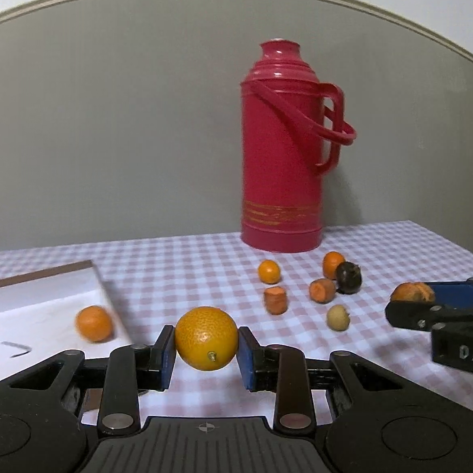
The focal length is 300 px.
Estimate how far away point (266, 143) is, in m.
0.448
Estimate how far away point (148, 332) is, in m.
0.314
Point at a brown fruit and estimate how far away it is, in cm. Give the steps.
Pixel: (322, 288)
Edges: (322, 278), (322, 303)
Span in pixels = 303 - 278 = 25 px
Physical span ≈ 3.0 cm
Distance = focal length * physical span / span in pixels = 300 * 3.0 / 25 = 36.0 cm
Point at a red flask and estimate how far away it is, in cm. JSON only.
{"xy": [282, 93], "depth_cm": 40.1}
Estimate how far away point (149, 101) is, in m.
0.523
